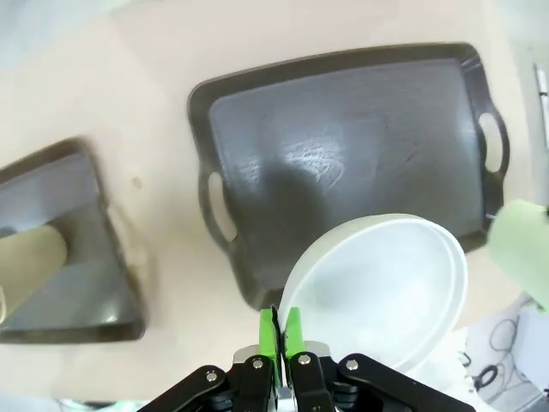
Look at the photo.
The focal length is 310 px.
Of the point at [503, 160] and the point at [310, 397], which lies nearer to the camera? The closer one is the point at [310, 397].
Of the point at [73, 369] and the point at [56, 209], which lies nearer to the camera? The closer one is the point at [56, 209].
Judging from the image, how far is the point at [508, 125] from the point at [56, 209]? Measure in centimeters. About 68.3 centimetres apart.
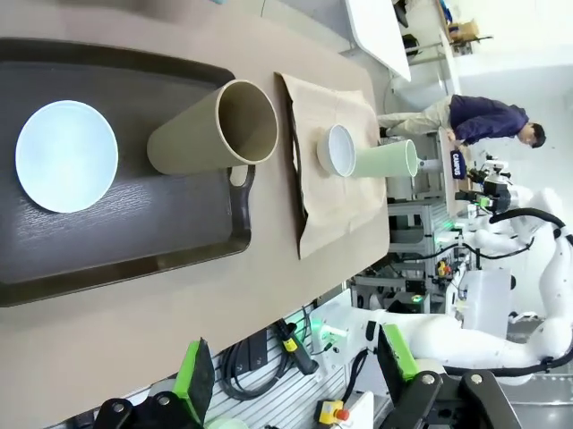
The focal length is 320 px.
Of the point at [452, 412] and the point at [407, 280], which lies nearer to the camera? The closer one is the point at [452, 412].
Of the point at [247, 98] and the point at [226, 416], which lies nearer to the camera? The closer one is the point at [247, 98].
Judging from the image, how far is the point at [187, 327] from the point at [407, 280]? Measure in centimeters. About 228.9 centimetres apart.
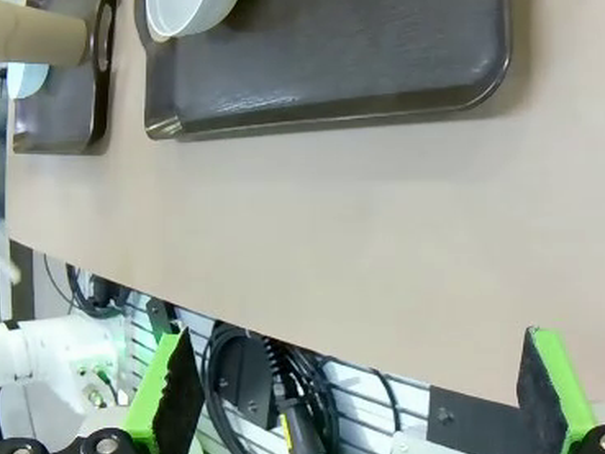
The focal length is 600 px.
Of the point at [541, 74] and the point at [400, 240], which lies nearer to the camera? The closer one is the point at [541, 74].
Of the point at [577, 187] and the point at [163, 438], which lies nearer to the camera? The closer one is the point at [163, 438].
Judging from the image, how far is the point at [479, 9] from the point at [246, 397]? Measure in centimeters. About 56.1 centimetres apart.
